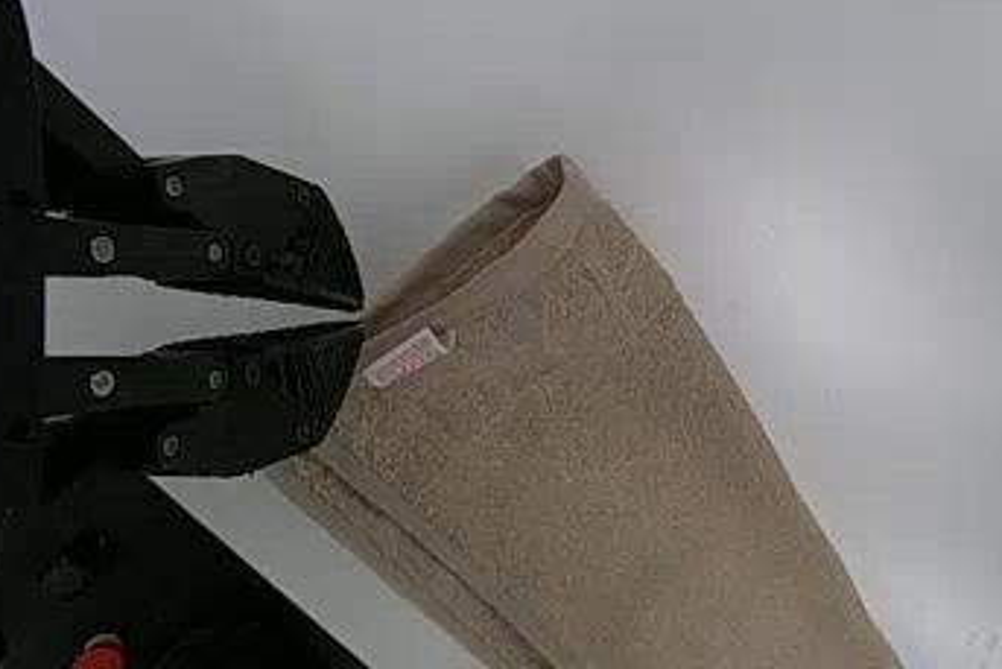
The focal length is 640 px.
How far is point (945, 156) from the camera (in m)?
0.374
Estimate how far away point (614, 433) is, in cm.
28.6
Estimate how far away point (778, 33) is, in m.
0.302
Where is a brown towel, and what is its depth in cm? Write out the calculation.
Position in the image: (550, 483)
Edges: (449, 633), (741, 394)
Apparent span = √((741 − 449)² + (633 − 394)²) = 377 px
Physical span ≈ 17.3 cm
Distance = focal length × physical span ÷ apparent span = 640 × 17.3 ÷ 377 = 29.4 cm
